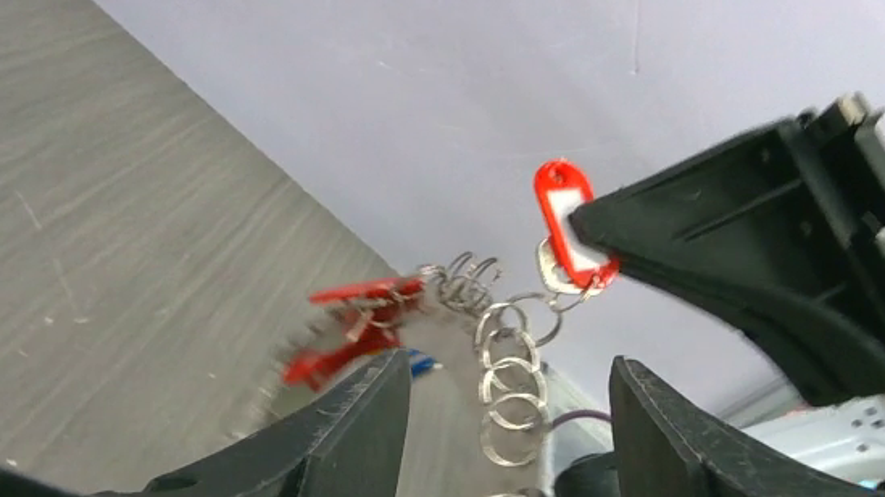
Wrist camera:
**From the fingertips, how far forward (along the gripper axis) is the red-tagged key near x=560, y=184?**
85 mm

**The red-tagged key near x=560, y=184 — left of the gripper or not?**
No

